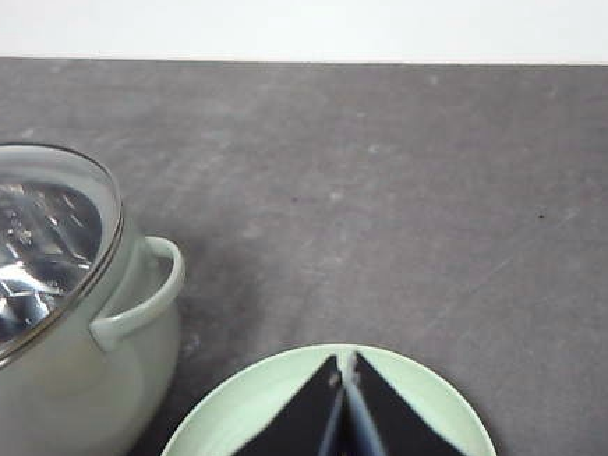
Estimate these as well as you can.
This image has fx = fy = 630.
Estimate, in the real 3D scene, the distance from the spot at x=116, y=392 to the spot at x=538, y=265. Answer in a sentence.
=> The Euclidean distance from the spot at x=116, y=392 to the spot at x=538, y=265 measures 32.2 cm.
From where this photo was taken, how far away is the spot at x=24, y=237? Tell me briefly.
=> The camera depth at the spot at x=24, y=237 is 47.0 cm.
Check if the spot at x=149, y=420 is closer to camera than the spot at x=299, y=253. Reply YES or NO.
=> YES
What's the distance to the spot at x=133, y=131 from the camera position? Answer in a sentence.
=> Looking through the camera, the spot at x=133, y=131 is about 75.2 cm away.
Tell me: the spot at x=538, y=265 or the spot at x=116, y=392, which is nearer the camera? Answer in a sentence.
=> From the camera's viewpoint, the closer of the spot at x=538, y=265 and the spot at x=116, y=392 is the spot at x=116, y=392.
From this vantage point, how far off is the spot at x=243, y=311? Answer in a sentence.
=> Along the camera's viewing axis, the spot at x=243, y=311 is 49.9 cm out.
